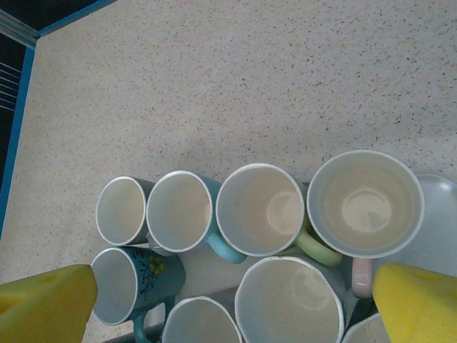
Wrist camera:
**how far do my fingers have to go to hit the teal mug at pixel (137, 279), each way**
3.9 in to the left, 6.1 in down, 5.7 in forward

